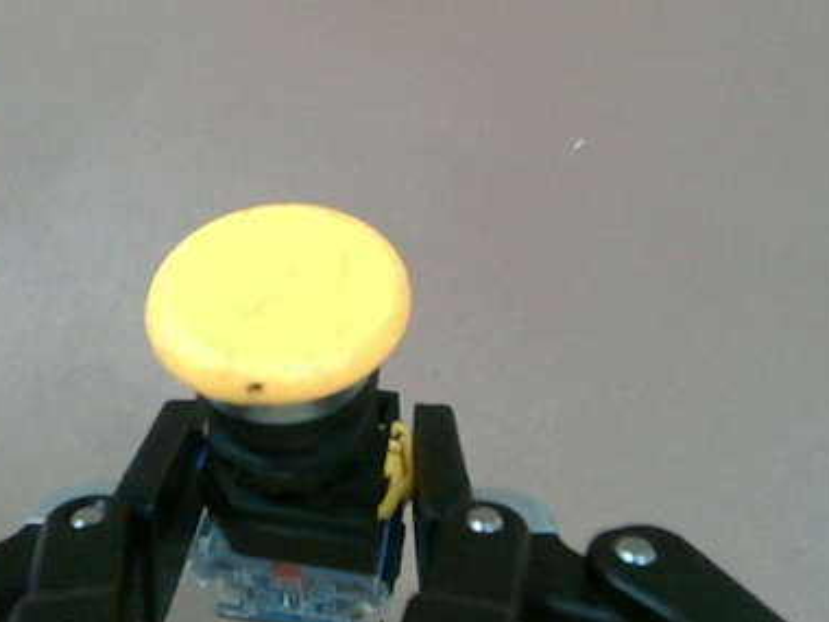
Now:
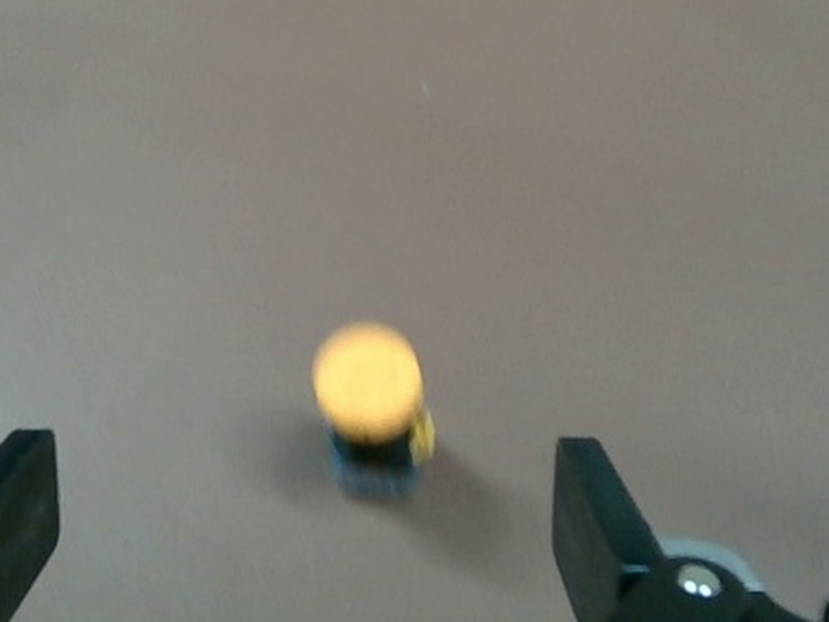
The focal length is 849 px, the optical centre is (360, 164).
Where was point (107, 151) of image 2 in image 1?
[126, 259]
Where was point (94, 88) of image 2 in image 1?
[103, 149]
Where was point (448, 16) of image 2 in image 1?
[602, 10]
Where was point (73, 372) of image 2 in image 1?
out of view
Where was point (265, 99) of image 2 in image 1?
[339, 166]
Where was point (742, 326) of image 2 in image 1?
out of view
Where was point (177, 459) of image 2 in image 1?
out of view
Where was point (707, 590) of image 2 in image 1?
on the gripper
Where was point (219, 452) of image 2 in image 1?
out of view
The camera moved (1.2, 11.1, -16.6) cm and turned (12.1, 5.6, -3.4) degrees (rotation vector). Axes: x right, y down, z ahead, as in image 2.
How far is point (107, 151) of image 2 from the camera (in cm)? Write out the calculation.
In image 1: (126, 259)
Lens distortion: small
Without the rotation = (126, 259) rotated by (-12.1, -5.6, 3.4) degrees = (9, 436)
Parallax in y = 436 - 151 = 285 px
Pixels from centre = 436 - 164 = 272 px
Depth = (focal length * move down - pixels from centre * move ahead) / parallax = (849 * 11.1 - 272 * (-16.6)) / 285 = (9423.9 - (-4515.2)) / 285 = 13939.1 / 285 = 48.9 cm
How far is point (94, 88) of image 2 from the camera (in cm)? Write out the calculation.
In image 1: (103, 149)
Lens distortion: small
Without the rotation = (103, 149) rotated by (-12.1, -5.6, 3.4) degrees = (0, 314)
Parallax in y = 314 - 88 = 226 px
Pixels from centre = 314 - 164 = 150 px
Depth = (focal length * move down - pixels from centre * move ahead) / parallax = (849 * 11.1 - 150 * (-16.6)) / 226 = (9423.9 - (-2490)) / 226 = 11913.9 / 226 = 52.7 cm
